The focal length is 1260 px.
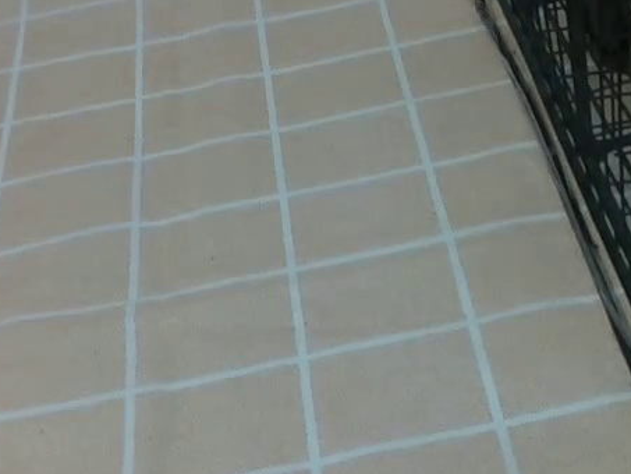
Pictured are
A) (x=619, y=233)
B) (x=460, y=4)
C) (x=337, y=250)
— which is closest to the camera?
(x=619, y=233)

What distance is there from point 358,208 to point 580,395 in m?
0.11

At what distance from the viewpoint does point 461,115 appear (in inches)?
17.25

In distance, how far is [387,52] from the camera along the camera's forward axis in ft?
1.57

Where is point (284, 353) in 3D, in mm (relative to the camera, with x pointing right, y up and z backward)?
(-9, -33, -363)

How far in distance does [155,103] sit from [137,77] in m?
0.02

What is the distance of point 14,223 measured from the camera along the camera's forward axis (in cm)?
43.9

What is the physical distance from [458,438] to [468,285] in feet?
0.20

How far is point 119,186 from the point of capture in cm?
44.5

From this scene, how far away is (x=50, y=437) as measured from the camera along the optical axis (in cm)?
35.5

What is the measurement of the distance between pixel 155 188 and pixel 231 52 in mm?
86

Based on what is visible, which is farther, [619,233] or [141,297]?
[141,297]

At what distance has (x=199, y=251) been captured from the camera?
0.41 metres

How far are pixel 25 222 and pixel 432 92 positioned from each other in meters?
0.15

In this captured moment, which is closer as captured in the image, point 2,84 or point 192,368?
point 192,368

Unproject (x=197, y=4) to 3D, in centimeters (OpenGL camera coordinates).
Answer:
(-4.8, 9.6, -53.7)

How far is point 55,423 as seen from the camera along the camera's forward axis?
1.179 feet

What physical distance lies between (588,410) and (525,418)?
0.054ft

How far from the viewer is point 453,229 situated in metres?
0.39

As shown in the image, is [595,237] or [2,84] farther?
[2,84]

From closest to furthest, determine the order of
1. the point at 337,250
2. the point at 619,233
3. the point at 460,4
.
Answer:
the point at 619,233 < the point at 337,250 < the point at 460,4

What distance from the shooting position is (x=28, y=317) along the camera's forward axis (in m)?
0.40

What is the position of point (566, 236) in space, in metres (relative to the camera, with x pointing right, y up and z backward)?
(0.076, 0.000, -0.377)
